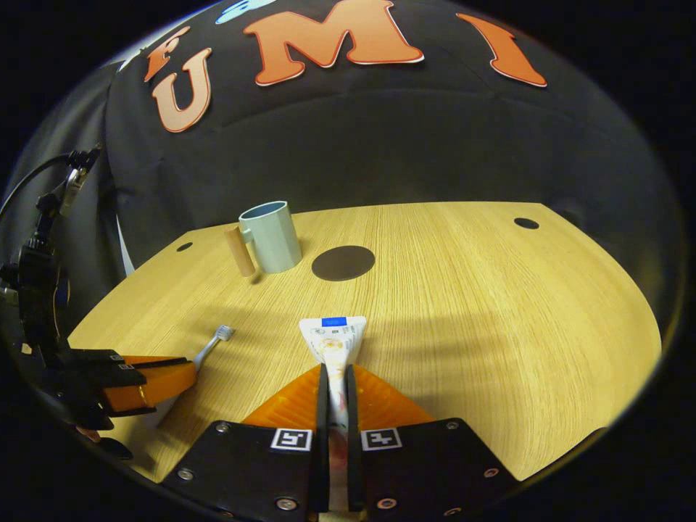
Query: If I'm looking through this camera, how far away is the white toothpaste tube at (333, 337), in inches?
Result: Estimated at 6.0 inches.
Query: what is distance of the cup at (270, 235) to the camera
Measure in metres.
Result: That's 0.291 metres.
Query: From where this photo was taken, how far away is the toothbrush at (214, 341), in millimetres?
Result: It's about 212 millimetres away.
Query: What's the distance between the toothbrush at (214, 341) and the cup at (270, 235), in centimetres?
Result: They're about 16.7 centimetres apart.
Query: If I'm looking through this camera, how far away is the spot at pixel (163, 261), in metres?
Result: About 0.487 metres.
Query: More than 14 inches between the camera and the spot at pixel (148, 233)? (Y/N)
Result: Y
